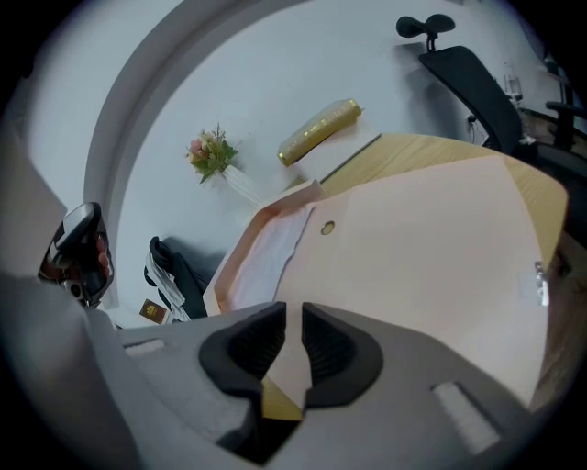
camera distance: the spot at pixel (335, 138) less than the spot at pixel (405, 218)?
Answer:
no
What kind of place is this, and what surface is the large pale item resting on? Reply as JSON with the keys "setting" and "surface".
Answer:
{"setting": "indoor room with an office chair", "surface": "light wooden table"}
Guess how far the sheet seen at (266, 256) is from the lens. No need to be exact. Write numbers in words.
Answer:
three hundred twenty-two millimetres
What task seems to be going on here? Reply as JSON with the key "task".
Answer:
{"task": "using a gripper to handle a large pale box-like item with a lid or flap on a table"}
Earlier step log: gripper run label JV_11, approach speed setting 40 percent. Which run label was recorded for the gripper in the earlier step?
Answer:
The recorded run label was JV_11.
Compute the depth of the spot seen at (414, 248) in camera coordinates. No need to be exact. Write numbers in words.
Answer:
one hundred twenty-three millimetres
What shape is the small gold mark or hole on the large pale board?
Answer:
It is a small oval.
